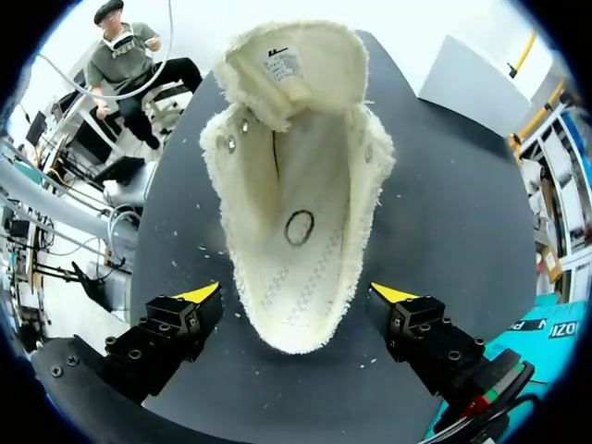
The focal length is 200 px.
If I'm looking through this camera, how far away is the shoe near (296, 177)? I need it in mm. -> Around 178 mm.
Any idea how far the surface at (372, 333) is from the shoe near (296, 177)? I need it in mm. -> Around 160 mm, point to point.
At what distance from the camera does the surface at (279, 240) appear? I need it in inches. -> About 6.3 in from the camera.
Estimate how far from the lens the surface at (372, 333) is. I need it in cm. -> It's 14.4 cm away.
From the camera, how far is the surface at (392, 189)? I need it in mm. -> The depth is 186 mm.
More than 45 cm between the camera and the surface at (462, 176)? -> no
